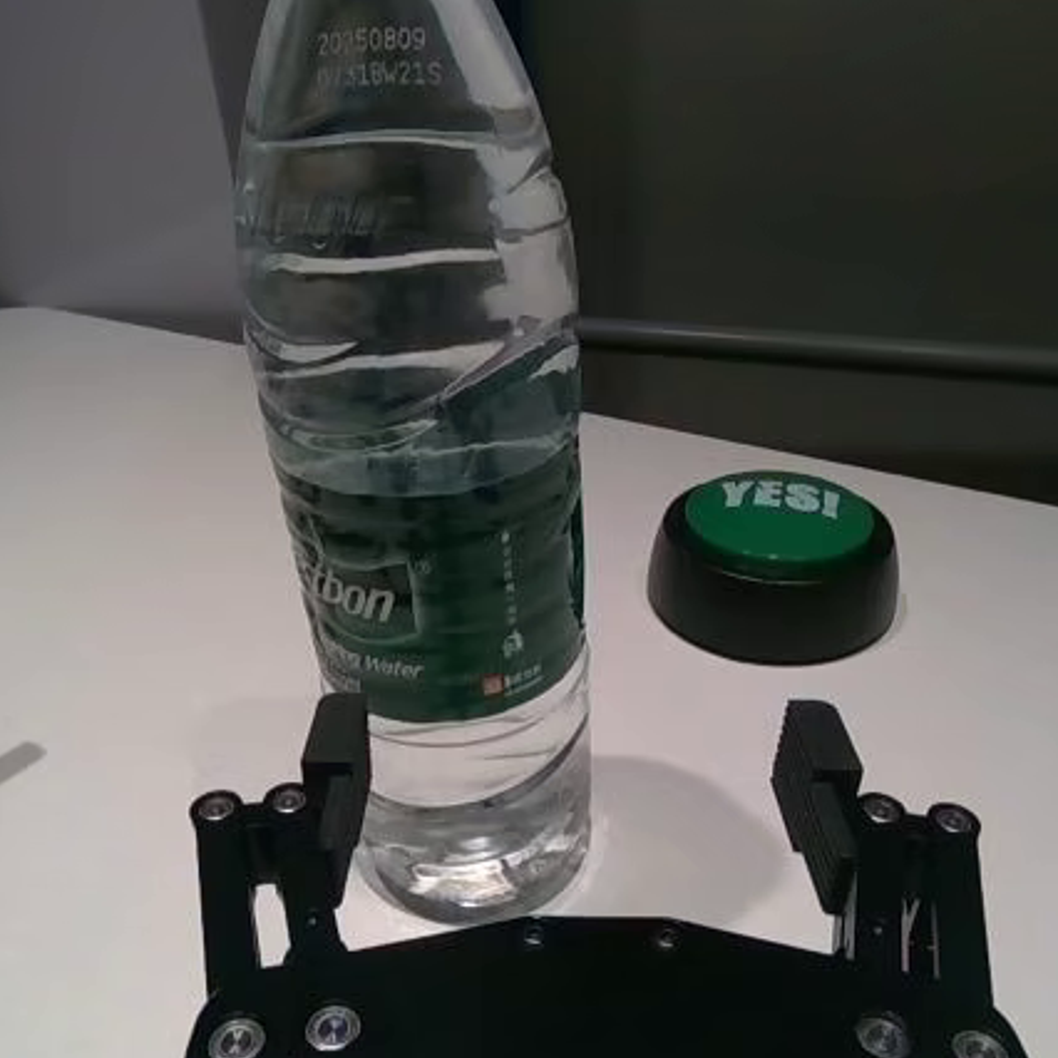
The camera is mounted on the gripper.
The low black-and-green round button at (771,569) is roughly 8.1 cm across.
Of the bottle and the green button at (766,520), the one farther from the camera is the green button.
